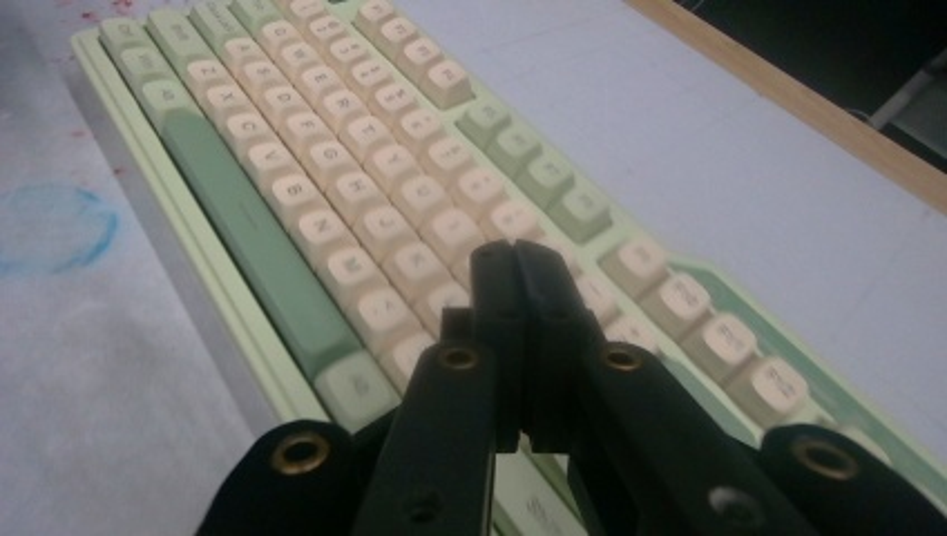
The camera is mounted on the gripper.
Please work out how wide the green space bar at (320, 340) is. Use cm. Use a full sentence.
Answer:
The real width of the green space bar at (320, 340) is roughly 1.7 centimetres.
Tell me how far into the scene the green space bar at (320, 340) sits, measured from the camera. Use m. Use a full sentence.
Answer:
The camera is separated from the green space bar at (320, 340) by 0.138 metres.
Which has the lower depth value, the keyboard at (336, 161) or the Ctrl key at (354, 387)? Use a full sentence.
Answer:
Checking the keyboard at (336, 161) against the Ctrl key at (354, 387), the one with less depth is the Ctrl key.
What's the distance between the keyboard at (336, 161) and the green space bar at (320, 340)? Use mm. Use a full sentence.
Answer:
From the keyboard at (336, 161) to the green space bar at (320, 340) it is 71 millimetres.
